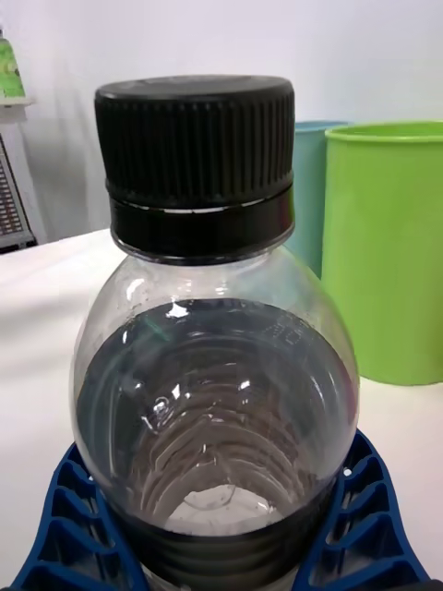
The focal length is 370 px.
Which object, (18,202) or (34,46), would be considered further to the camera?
(18,202)

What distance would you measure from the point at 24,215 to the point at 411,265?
127.56 inches

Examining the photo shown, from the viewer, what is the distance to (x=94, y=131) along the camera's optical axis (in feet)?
3.867

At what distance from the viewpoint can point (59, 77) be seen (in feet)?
4.127

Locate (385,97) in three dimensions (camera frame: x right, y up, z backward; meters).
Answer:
(0.194, 0.233, -0.415)

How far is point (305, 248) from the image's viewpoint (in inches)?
16.62

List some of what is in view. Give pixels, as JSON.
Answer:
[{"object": "bottle", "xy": [216, 369]}]

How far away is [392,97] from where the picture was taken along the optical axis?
1.340 feet

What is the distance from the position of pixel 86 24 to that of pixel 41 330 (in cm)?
91.9

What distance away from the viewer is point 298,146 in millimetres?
362

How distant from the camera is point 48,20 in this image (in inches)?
45.43

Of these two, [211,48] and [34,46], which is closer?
[211,48]

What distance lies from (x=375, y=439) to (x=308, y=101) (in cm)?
43.8

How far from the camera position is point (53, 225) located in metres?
2.224

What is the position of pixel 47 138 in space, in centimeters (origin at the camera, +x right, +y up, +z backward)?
(-78.3, 73.8, -165.4)

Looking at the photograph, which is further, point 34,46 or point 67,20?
point 34,46

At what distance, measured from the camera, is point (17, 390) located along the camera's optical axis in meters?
0.378

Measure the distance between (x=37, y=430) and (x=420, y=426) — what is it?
334mm
